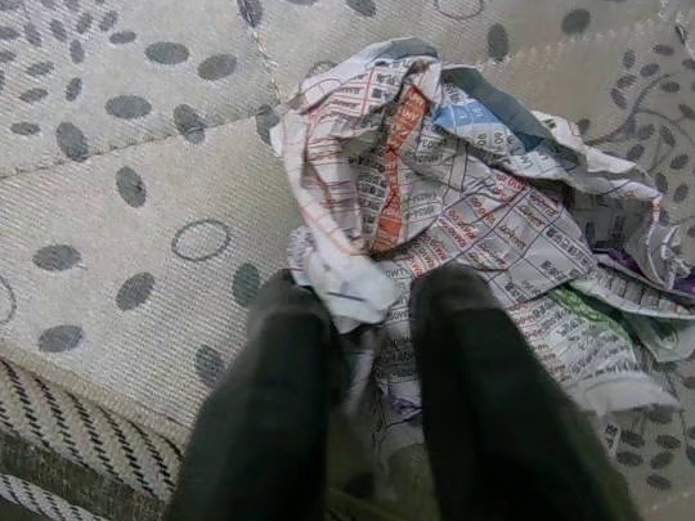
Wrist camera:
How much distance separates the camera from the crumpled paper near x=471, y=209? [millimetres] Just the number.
103
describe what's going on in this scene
two dark gripper fingers reach in from the bottom toward a crumpled piece of printed paper. the paper lies on a pale quilted fabric with grey ovals, which looks like a mattress. a striped, braided-looking edging runs along the lower left.
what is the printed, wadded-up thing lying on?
a quilted, oval-patterned fabric surface
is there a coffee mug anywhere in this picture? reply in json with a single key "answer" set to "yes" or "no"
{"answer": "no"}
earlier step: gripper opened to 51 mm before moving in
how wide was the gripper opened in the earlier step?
it was opened to 51 mm.
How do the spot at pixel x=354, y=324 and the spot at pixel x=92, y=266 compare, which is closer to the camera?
spot at pixel x=354, y=324
